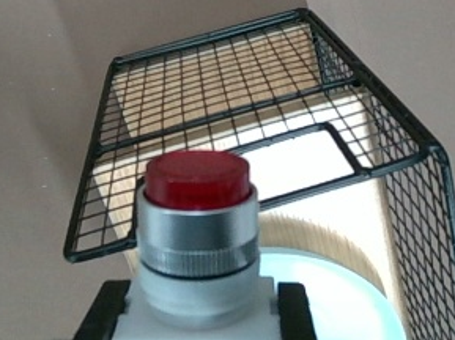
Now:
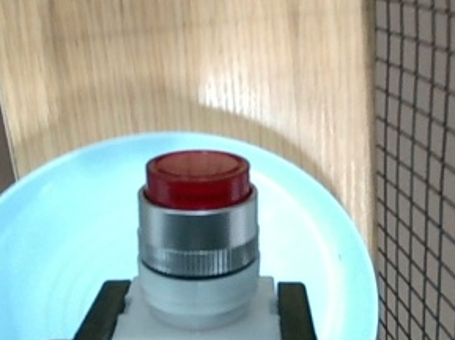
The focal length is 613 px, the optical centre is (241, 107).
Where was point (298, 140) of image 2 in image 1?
[332, 233]
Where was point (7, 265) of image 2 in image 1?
out of view
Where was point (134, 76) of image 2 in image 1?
hidden
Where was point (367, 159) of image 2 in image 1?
[386, 237]
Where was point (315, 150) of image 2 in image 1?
[345, 237]
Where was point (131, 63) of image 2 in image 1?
hidden
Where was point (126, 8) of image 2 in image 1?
hidden
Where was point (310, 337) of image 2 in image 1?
on the gripper
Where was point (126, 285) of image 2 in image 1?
on the gripper
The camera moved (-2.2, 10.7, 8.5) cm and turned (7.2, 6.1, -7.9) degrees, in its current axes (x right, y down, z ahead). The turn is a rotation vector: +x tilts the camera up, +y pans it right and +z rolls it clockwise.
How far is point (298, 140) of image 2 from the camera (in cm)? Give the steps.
In image 1: (332, 233)
Lens distortion: small
Without the rotation = (332, 233) rotated by (-7.2, -6.1, 7.9) degrees = (244, 321)
Shift in y = 321 − 140 = 181 px
Pixels from centre = 321 − 107 = 214 px
Depth = (focal length × move down − pixels from centre × move ahead) / shift = (613 × 10.7 − 214 × 8.5) / 181 = (6559.1 − 1819) / 181 = 4740.1 / 181 = 26.2 cm
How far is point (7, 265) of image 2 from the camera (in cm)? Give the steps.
In image 1: out of view, so can't triangulate
Depth ≈ 24.8 cm
